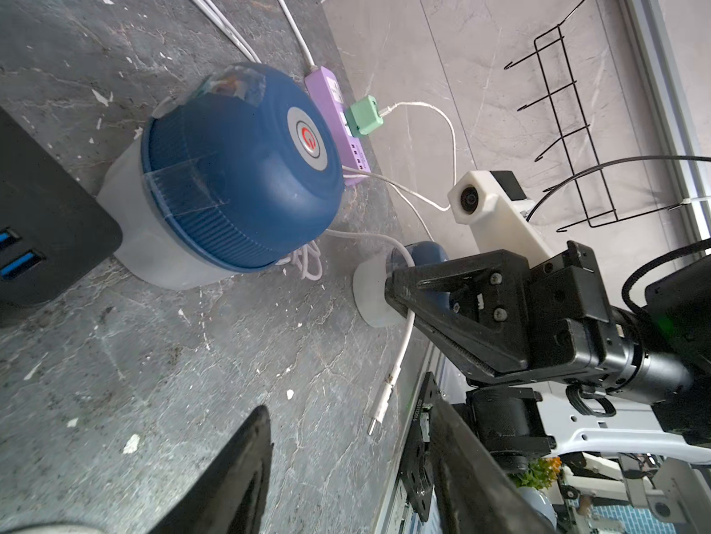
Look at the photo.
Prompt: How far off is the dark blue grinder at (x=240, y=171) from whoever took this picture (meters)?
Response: 0.112 meters

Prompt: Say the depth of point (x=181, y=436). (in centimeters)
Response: 16.3 centimeters

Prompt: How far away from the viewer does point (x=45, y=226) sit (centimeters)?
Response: 11.3 centimeters

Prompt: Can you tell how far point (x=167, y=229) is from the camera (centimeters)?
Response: 12.9 centimeters

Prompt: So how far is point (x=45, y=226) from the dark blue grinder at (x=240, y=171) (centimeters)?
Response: 7.8 centimeters

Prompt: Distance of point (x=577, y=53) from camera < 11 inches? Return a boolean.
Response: false

